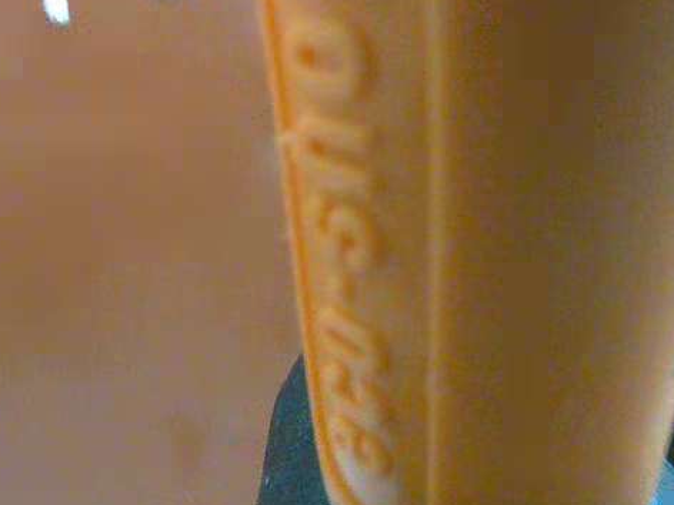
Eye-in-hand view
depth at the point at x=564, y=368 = 5.5 cm.
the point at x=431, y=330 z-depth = 5.7 cm.
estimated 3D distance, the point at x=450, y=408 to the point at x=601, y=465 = 1.7 cm.
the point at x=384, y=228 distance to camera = 5.5 cm.
